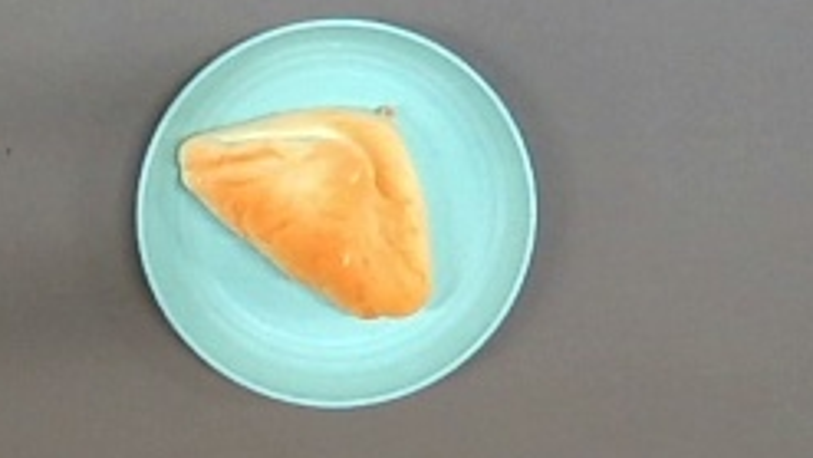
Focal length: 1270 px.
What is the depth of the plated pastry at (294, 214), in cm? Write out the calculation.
True size ≈ 10.5 cm
Edges: (215, 214), (426, 214)
Apparent size = 426 − 215 = 211 px
Distance from the camera = focal length × true size / apparent size = 1270 × 10.5 / 211 = 63.2 cm
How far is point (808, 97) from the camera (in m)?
0.66
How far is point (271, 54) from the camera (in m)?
0.63
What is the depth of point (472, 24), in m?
0.64
